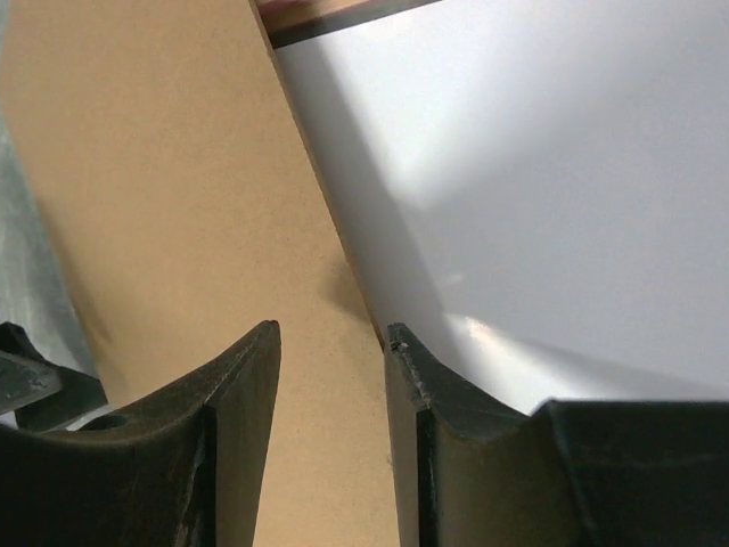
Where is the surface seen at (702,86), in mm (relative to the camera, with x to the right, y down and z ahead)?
(76, -42, 112)

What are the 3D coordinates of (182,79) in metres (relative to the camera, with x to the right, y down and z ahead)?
(-0.076, -0.081, 0.202)

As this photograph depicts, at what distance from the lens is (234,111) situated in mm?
186

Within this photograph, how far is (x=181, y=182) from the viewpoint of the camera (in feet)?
0.731

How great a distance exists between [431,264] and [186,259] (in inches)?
5.07

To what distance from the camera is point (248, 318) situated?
0.215m

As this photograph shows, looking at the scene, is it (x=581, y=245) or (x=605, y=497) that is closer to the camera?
(x=605, y=497)

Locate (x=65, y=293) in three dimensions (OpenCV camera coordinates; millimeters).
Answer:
(-235, 16, 379)

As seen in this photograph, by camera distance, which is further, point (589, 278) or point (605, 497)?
point (589, 278)

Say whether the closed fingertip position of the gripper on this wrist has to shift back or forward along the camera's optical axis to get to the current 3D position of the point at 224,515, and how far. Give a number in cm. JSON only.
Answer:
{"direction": "back", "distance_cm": 6.4}

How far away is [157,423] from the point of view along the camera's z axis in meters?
0.072

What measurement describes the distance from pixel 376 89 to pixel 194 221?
0.356 ft

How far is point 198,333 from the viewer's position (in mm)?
248

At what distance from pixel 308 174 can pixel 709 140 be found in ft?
0.372

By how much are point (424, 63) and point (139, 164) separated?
16.1 cm

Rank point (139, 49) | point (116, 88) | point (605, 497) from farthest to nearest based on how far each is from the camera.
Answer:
1. point (116, 88)
2. point (139, 49)
3. point (605, 497)

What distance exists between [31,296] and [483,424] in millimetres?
490

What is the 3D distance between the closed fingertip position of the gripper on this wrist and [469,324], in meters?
0.048

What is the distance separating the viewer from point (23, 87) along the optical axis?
316 mm

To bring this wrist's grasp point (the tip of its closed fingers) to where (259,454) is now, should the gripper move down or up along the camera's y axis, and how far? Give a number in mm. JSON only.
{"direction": "down", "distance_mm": 25}

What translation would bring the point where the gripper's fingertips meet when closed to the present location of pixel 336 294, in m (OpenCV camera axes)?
(0.000, -0.010, 0.027)

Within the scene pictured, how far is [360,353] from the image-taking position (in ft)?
0.581

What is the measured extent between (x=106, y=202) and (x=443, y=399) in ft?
0.855

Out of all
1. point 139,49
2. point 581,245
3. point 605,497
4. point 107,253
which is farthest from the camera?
point 107,253

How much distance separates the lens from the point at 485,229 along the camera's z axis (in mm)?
153

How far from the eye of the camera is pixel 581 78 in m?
0.126

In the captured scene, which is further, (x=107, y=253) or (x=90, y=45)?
(x=107, y=253)
